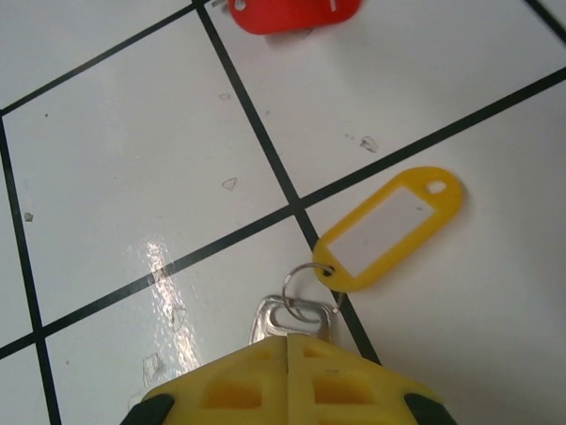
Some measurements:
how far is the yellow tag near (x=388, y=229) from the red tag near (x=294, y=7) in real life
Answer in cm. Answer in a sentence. The vector from the red tag near (x=294, y=7) to the yellow tag near (x=388, y=229) has a length of 8.8 centimeters.
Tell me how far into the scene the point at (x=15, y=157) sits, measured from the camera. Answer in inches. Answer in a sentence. In this image, the depth of the point at (x=15, y=157) is roughly 6.0 inches.
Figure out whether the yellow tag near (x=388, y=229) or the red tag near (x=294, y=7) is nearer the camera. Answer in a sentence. Between the red tag near (x=294, y=7) and the yellow tag near (x=388, y=229), the lens is nearest to the yellow tag.
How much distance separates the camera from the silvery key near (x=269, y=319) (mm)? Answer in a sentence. Relative to the camera, the silvery key near (x=269, y=319) sits at a depth of 112 millimeters.
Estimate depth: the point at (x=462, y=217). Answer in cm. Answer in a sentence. From the lens, the point at (x=462, y=217) is about 10.9 centimeters away.
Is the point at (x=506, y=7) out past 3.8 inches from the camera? Yes
